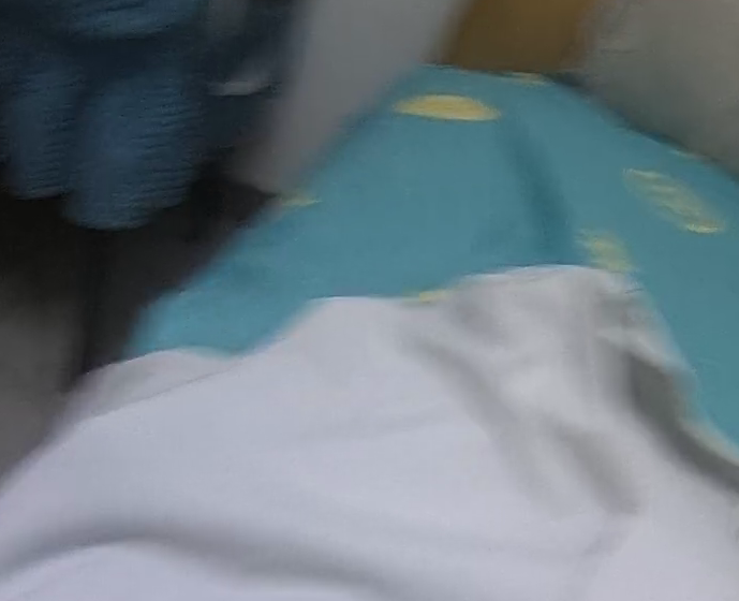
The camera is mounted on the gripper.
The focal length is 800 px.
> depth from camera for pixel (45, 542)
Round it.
16 centimeters
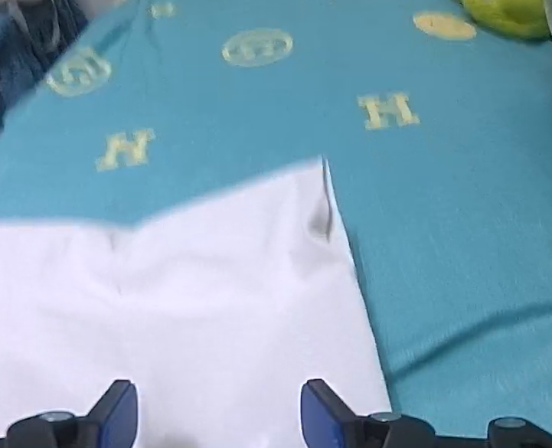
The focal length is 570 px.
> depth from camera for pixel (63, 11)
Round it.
110 centimeters
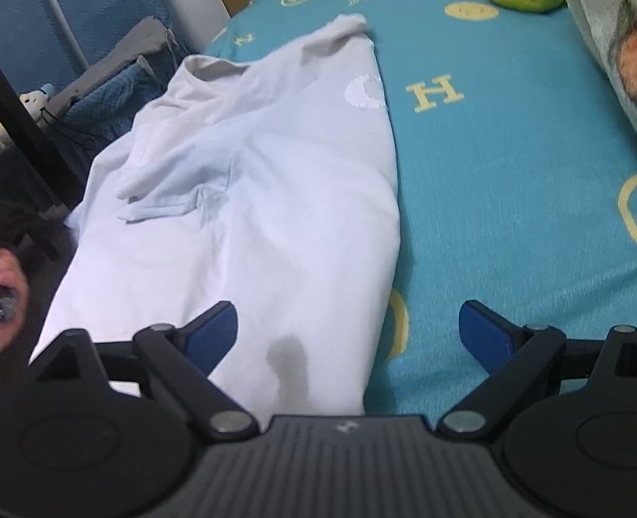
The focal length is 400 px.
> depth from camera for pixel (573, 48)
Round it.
29 centimeters
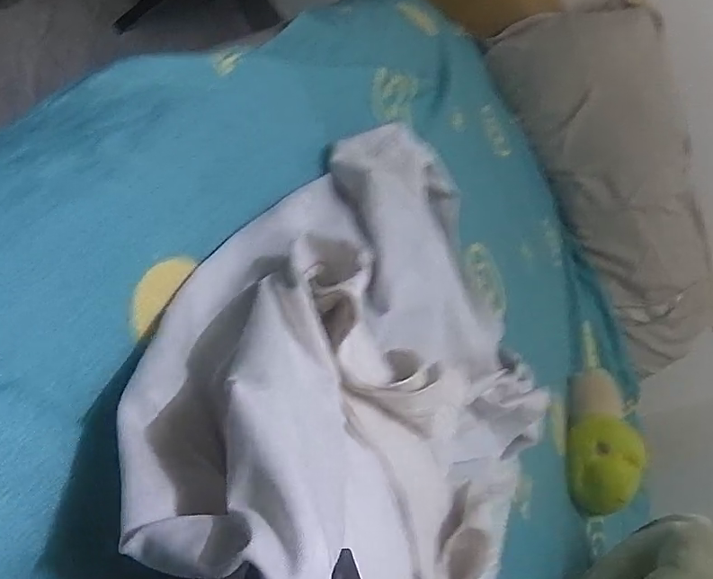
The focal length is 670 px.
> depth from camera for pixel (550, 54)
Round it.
105 centimeters
